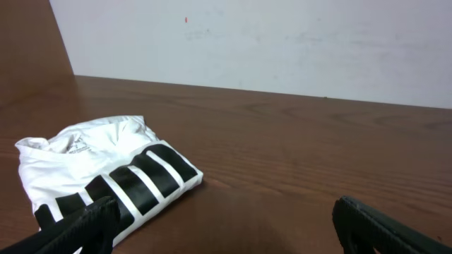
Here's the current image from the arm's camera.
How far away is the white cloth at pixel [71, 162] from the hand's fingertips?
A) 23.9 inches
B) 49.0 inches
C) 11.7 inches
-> C) 11.7 inches
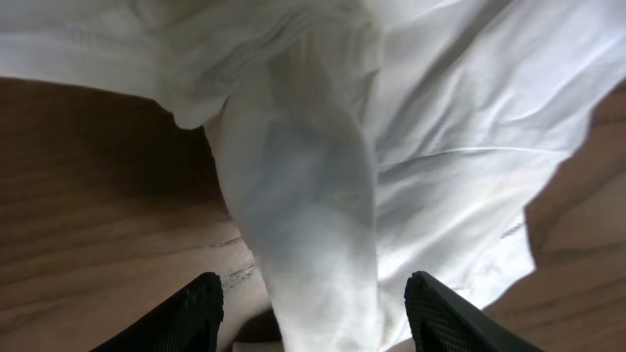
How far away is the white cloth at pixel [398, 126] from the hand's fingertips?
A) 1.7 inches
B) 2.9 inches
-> B) 2.9 inches
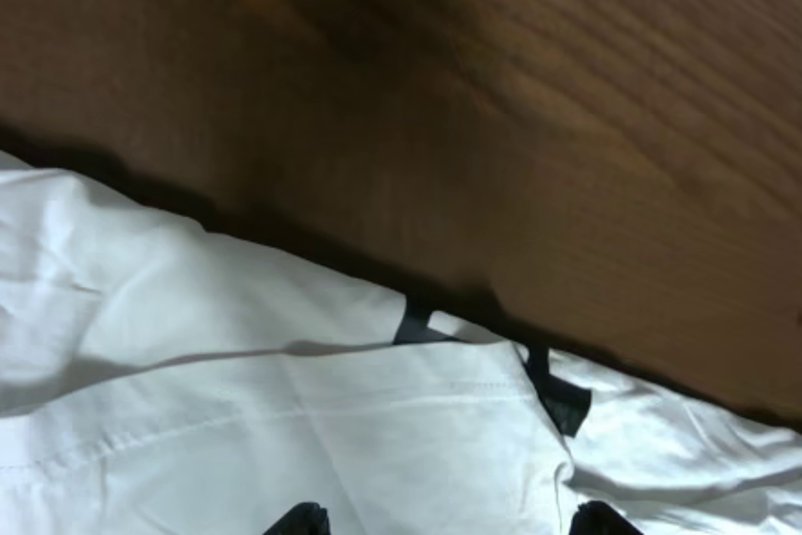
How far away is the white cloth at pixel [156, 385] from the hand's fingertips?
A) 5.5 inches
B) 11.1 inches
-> A) 5.5 inches
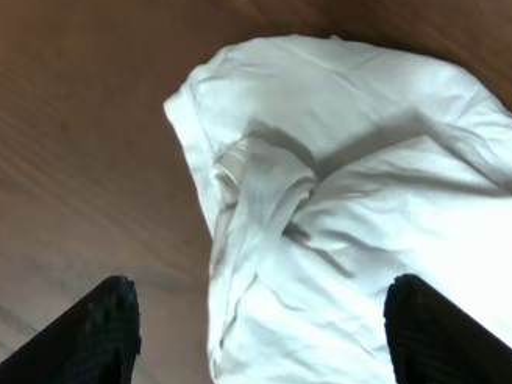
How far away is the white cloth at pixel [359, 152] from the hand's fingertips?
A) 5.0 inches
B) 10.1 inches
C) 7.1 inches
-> B) 10.1 inches
